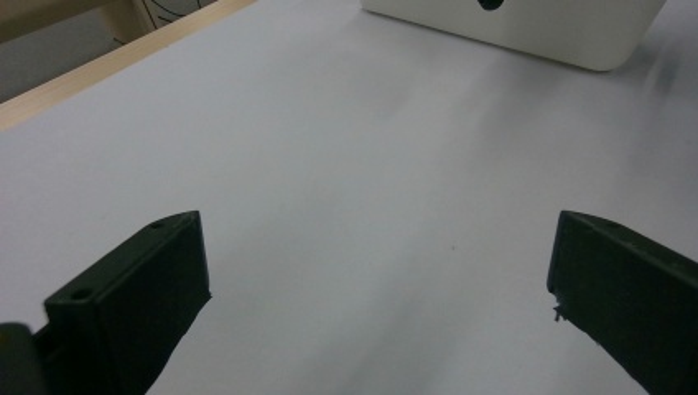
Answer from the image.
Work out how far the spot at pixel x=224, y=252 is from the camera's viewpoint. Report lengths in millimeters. ~209 millimeters.
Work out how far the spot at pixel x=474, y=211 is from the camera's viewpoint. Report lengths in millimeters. ~220 millimeters.
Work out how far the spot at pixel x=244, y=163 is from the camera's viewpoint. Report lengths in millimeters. ~257 millimeters.
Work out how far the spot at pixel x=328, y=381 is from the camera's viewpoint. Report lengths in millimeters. ~163 millimeters.
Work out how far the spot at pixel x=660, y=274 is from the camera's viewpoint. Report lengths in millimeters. ~66 millimeters.
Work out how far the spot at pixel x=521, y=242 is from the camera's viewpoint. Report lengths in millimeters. ~205 millimeters.
